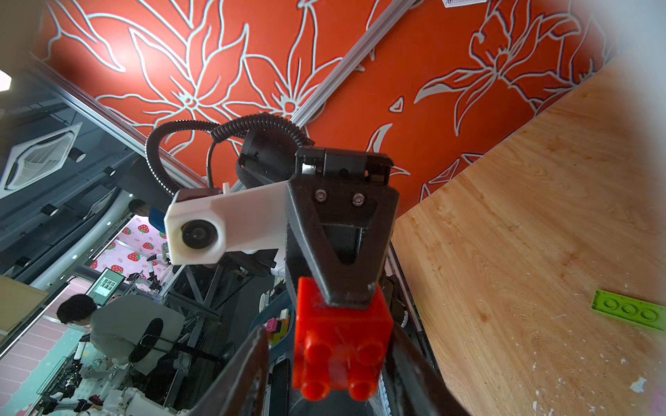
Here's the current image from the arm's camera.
the spot at pixel (356, 144) range from camera: 67.3cm
the spot at pixel (378, 172)-to-spot at pixel (352, 20) depth gap: 36.7cm
the spot at pixel (241, 30)/the spot at pixel (431, 368) closer to camera: the spot at pixel (431, 368)
z offset the spot at pixel (553, 153) from the spot at pixel (371, 203): 38.8cm
